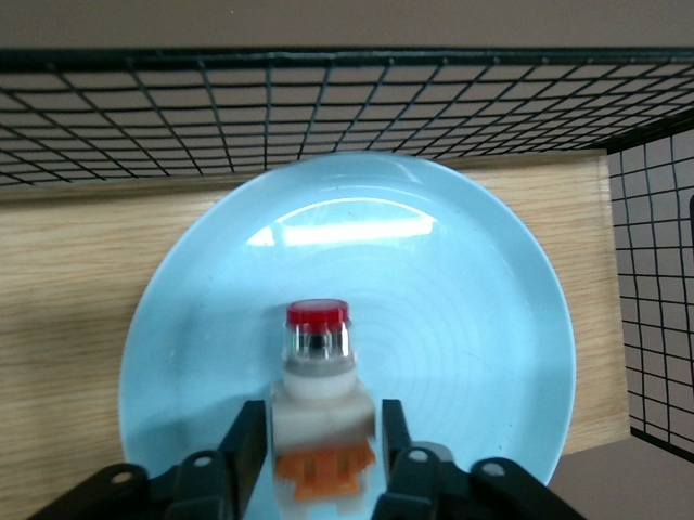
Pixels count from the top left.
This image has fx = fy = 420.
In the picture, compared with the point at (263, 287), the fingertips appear lower.
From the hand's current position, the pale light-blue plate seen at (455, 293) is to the right.
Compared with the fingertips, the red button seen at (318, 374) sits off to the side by 2 millimetres to the left.
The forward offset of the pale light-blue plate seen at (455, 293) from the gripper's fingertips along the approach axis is 62 millimetres.
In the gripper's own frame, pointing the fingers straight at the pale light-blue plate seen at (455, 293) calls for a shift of 66 millimetres to the right and 42 millimetres up.
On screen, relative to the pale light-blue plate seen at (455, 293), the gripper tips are lower.
